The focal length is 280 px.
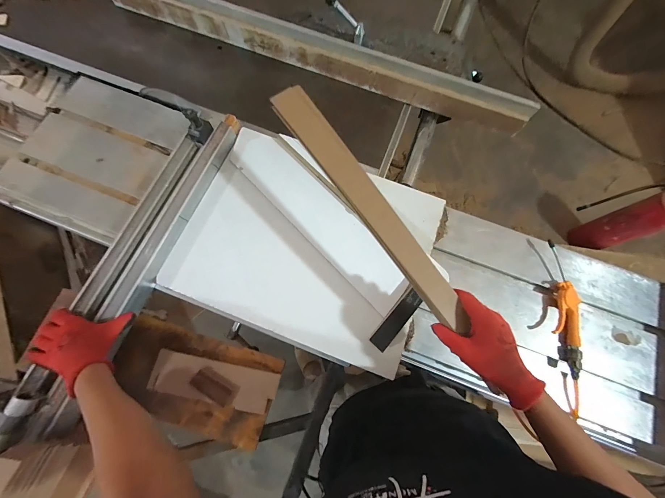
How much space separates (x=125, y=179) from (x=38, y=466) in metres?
0.552

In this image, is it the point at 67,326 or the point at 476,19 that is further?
the point at 476,19

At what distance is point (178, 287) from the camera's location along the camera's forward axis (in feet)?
1.947

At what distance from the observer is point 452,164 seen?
1711mm

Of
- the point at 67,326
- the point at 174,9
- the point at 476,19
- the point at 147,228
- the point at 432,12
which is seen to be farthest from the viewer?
the point at 476,19

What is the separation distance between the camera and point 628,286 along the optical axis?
0.628m

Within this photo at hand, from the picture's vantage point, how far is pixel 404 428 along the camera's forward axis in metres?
0.432

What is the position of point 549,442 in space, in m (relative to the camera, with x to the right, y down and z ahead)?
(0.281, 0.251, 0.363)

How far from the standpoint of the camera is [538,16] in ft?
6.131

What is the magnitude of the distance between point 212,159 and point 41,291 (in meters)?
1.106

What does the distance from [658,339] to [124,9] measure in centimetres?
156.8

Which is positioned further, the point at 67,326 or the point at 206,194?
the point at 206,194

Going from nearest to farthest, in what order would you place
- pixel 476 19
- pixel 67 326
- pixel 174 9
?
pixel 67 326, pixel 174 9, pixel 476 19

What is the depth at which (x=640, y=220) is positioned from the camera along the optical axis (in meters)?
1.167

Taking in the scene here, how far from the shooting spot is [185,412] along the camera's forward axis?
0.580 metres

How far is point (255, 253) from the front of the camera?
0.623m

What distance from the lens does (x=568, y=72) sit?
1772 mm

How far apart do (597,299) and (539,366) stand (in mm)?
200

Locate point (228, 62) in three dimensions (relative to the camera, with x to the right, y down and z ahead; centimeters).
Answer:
(-29.6, -52.9, 79.2)

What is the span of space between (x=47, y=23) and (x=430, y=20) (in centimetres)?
110.7

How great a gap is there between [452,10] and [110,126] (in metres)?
1.172

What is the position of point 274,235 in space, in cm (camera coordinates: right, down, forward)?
(-13.2, -3.1, 63.1)

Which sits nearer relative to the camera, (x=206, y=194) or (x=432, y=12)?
(x=206, y=194)
